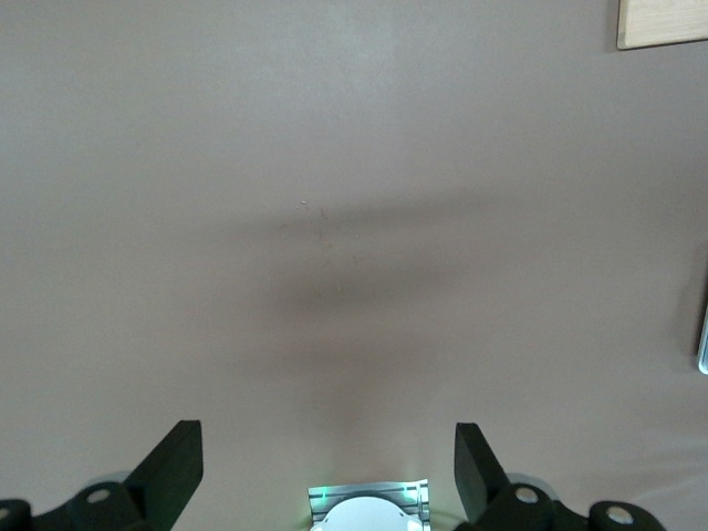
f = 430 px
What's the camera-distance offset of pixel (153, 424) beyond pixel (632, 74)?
15.1 cm

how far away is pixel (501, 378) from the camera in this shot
62.3 cm

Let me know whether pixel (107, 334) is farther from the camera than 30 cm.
yep

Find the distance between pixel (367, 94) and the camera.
49.8 cm

